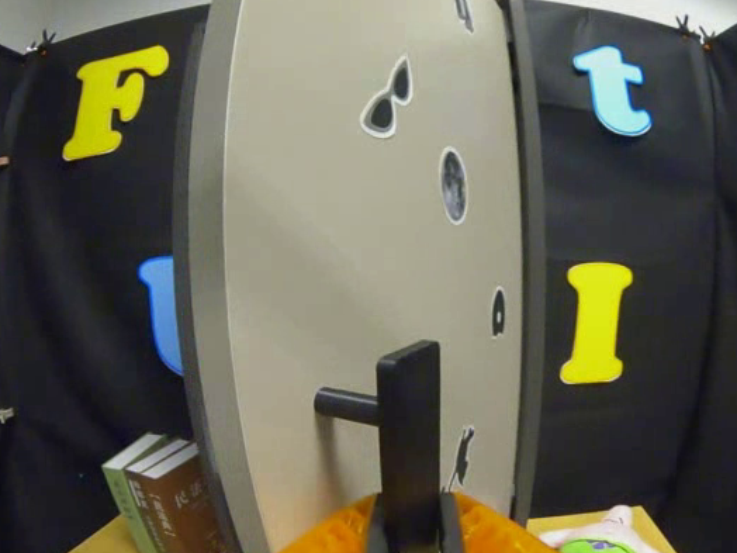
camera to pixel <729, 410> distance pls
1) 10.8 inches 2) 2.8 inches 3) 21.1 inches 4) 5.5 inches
3
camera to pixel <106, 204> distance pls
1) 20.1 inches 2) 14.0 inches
1
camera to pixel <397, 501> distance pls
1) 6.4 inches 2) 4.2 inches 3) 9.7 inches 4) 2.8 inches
2
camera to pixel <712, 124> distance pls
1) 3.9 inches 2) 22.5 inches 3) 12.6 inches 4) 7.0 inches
2
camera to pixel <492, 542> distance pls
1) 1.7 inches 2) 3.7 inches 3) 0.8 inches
2
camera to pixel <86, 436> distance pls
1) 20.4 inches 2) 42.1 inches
1
